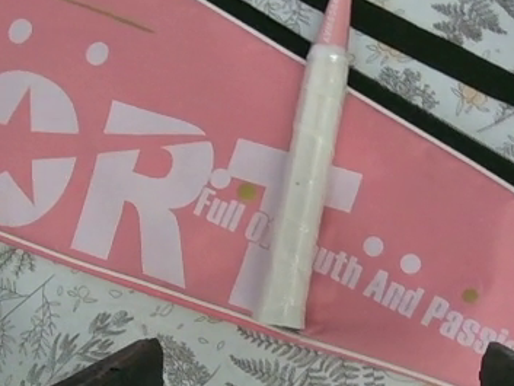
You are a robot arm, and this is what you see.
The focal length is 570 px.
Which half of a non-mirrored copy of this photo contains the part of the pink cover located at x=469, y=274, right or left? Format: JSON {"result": "right"}
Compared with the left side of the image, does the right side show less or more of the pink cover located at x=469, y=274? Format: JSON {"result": "more"}
